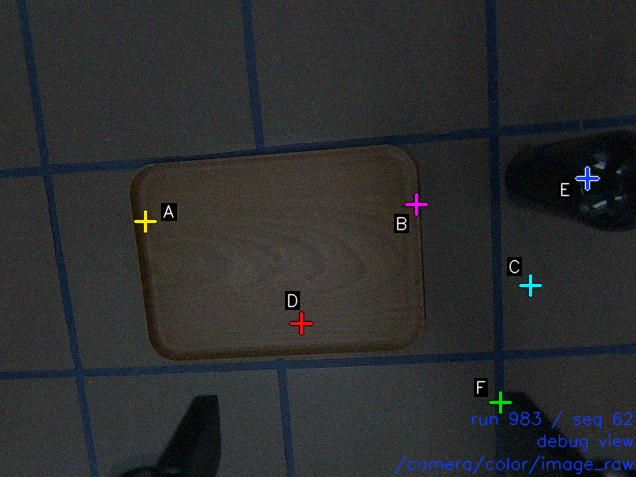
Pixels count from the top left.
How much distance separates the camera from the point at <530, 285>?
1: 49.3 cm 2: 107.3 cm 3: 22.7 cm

1

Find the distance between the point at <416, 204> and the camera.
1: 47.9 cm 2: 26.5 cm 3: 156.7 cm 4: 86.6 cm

1

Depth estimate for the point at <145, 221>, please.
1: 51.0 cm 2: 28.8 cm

1

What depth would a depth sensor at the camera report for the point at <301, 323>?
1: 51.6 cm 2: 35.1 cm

1

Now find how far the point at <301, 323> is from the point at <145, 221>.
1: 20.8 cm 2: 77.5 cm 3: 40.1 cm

1

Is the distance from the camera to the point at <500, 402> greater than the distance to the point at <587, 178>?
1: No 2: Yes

2

